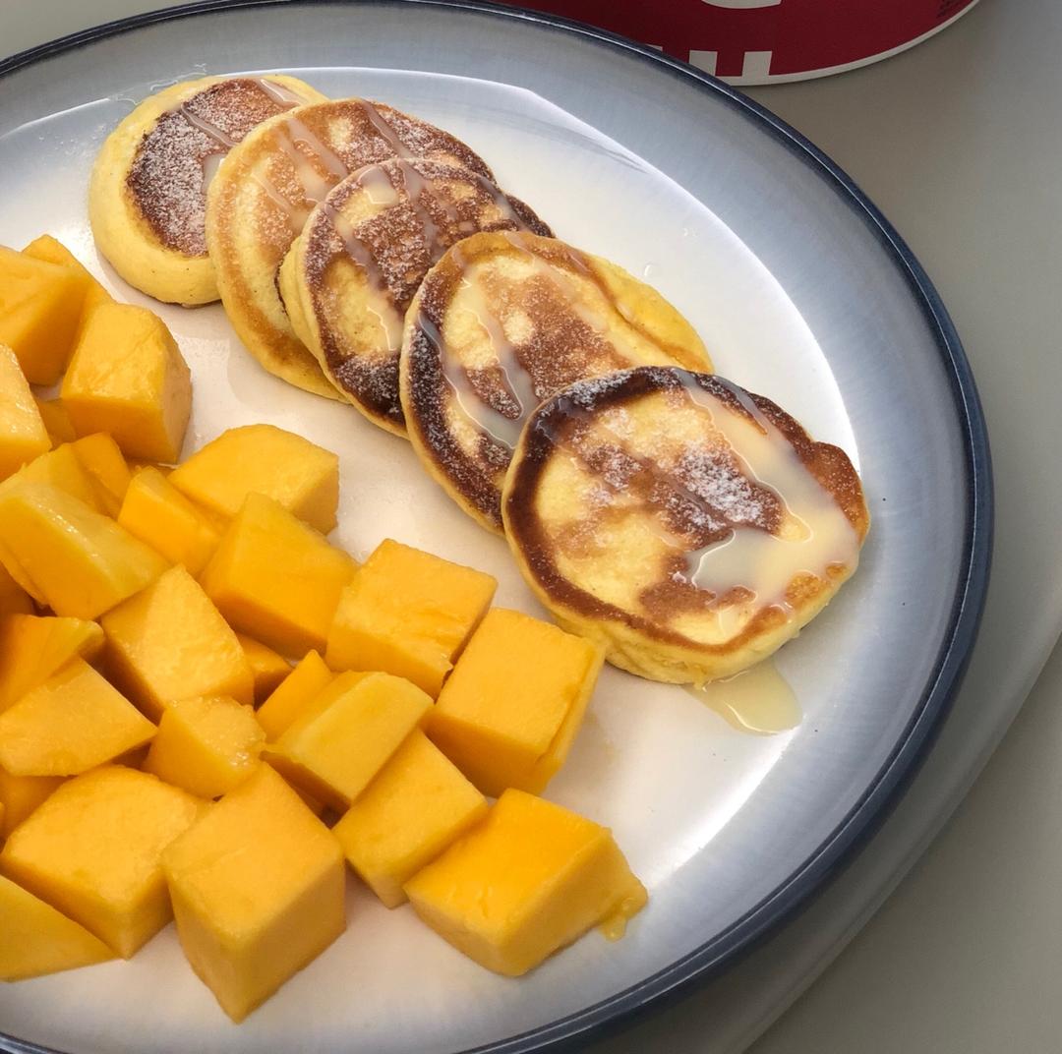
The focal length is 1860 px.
Can you tell whether the souffle pancake @ (680, 520) is broader than 20 centimetres?
Answer: nope
Can you tell whether the golden brown pancake top @ (665, 500) is broader than 3 centimetres?
Answer: yep
Can you tell whether the yellow mango chunk @ (255, 891) is broader than 6 centimetres?
Answer: nope
How long is the yellow mango chunk @ (255, 891) from one end to the other, in centimeters?
Answer: 4.6 centimetres
Can u tell how long the syrup puddle @ (753, 699) is
[centimeters]
Answer: 2.3 centimetres
Looking at this photo, is the golden brown pancake top @ (665, 500) or the yellow mango chunk @ (255, 891) farther from where the picture was taken?
Answer: the golden brown pancake top
length the stack of pancakes @ (489, 361) please
[centimeters]
Answer: 18.2 centimetres
distance camera the syrup puddle @ (753, 699)
[centimeters]
Answer: 37.5 centimetres
